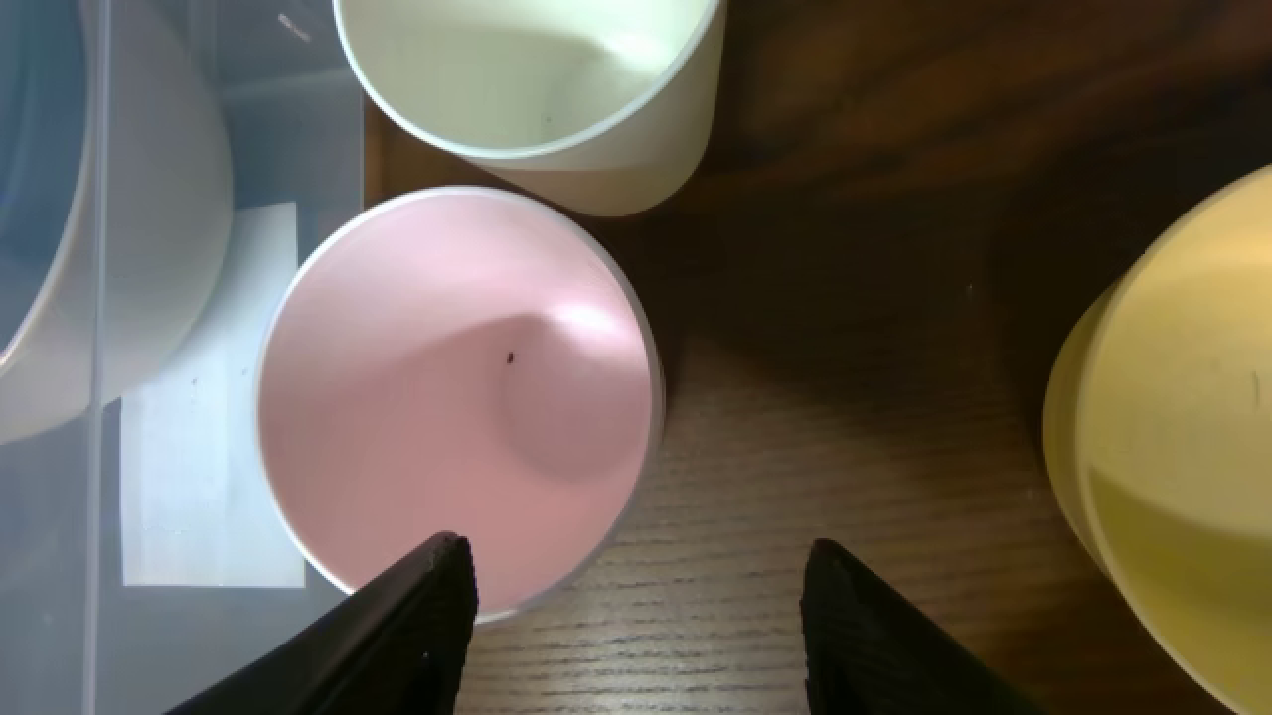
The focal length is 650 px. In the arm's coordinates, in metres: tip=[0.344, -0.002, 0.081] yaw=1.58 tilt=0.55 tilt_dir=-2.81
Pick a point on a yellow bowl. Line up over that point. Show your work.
Yellow bowl: at (1159, 390)
Where the gripper would land: (692, 503)
Gap right in the image ≈ 0.119 m
Gap up in the image ≈ 0.033 m
Image right, in the arm's axes = (cos(yaw), sin(yaw)) = (cos(1.58), sin(1.58)) = (-0.009, 1.000)
Image up, in the arm's axes = (-sin(yaw), cos(yaw)) = (-1.000, -0.009)
Move = gap right × image right + gap up × image up = 0.119 × (-0.009, 1.000) + 0.033 × (-1.000, -0.009) = (-0.034, 0.119) m
New position = tip + move = (0.344, -0.002) + (-0.034, 0.119) = (0.310, 0.117) m
Length of the move = √((-0.034)² + 0.119²) = 0.124 m
Lined up to begin with (within 0.02 m)? 0.124 ≥ 0.02, so no
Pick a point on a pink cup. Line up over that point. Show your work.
Pink cup: at (462, 386)
Where the gripper would land: (692, 503)
Gap right in the image ≈ -0.063 m
Gap up in the image ≈ 0.034 m
Image right, in the arm's axes = (cos(yaw), sin(yaw)) = (cos(1.58), sin(1.58)) = (-0.009, 1.000)
Image up, in the arm's axes = (-sin(yaw), cos(yaw)) = (-1.000, -0.009)
Move = gap right × image right + gap up × image up = -0.063 × (-0.009, 1.000) + 0.034 × (-1.000, -0.009) = (-0.033, -0.063) m
New position = tip + move = (0.344, -0.002) + (-0.033, -0.063) = (0.311, -0.065) m
Length of the move = √((-0.033)² + (-0.063)²) = 0.071 m
Lined up to begin with (within 0.02 m)? 0.071 ≥ 0.02, so no
